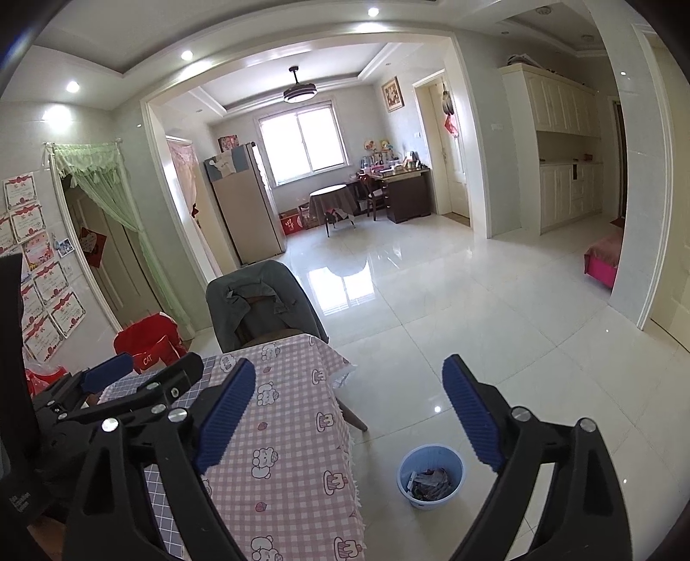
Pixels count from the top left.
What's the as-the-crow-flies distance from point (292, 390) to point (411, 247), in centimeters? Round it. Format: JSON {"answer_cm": 262}
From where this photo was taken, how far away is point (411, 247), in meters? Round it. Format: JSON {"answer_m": 2.99}
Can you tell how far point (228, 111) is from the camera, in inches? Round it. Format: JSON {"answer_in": 136}
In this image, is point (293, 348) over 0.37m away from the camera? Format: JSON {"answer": true}
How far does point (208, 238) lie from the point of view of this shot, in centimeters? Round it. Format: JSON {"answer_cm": 308}
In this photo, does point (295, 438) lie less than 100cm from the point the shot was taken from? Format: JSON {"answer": true}
